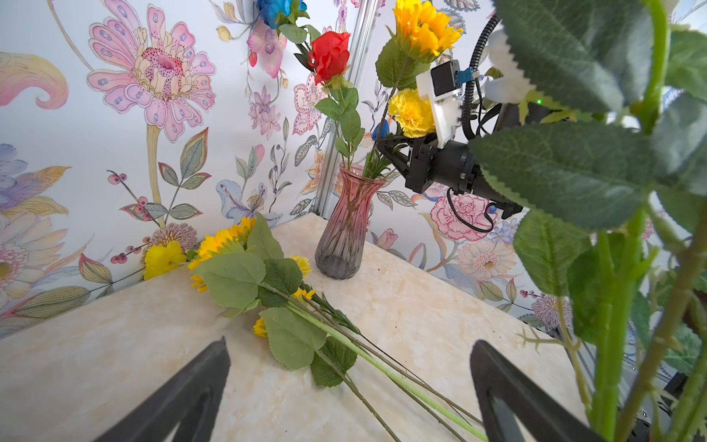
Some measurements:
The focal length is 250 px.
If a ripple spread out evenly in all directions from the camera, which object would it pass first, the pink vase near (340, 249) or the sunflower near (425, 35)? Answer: The sunflower.
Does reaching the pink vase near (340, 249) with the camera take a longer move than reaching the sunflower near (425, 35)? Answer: Yes.
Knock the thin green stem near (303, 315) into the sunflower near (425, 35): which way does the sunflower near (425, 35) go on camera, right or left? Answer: Right.
